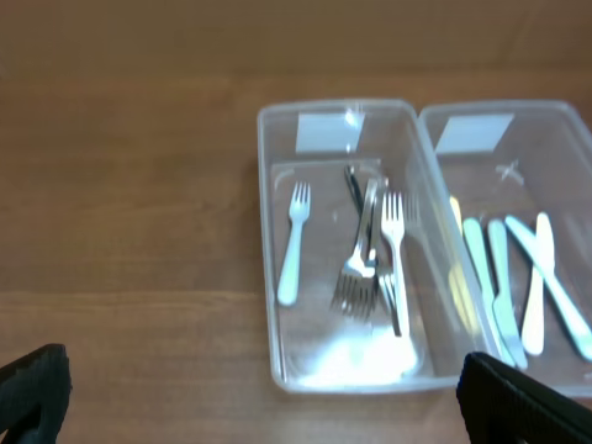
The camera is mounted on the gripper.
Q: How far off is the white plastic fork at x=302, y=191 from the hand's fingertips, in centimetres? Reply in plain English.
A: About 43.0cm.
